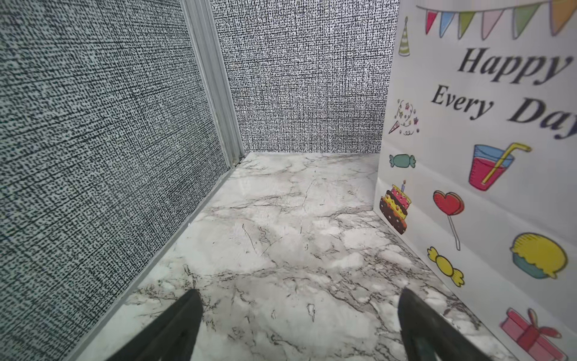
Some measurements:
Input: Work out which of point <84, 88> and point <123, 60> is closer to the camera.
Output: point <84, 88>
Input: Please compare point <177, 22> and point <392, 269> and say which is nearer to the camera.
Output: point <392, 269>
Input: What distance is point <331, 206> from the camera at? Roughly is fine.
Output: 324 millimeters
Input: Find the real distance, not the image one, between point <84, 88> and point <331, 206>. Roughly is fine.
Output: 355 millimeters
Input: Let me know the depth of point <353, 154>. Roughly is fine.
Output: 461 millimeters
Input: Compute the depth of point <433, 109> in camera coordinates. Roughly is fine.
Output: 169 millimeters
